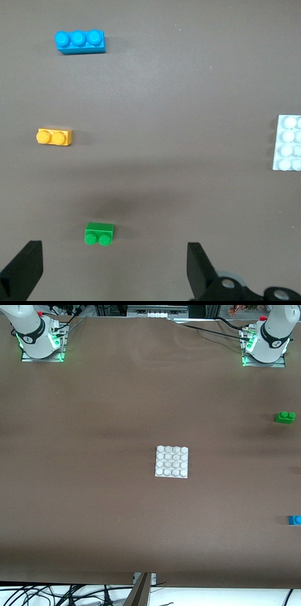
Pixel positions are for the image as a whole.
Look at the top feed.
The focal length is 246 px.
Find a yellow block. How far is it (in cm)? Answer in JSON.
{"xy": [54, 136], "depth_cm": 50.7}
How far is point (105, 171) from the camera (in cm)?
56.4
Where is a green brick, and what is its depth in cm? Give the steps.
Location: (100, 233)
Edge pixels: (84, 233), (113, 235)
Apparent size = sqrt((113 - 84)^2 + (235 - 233)^2) = 29 px
Real size ≈ 6.6 cm
Depth = focal length * real size / apparent size = 246 * 6.6 / 29 = 56.0 cm
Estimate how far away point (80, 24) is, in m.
0.511
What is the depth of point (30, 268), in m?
0.132
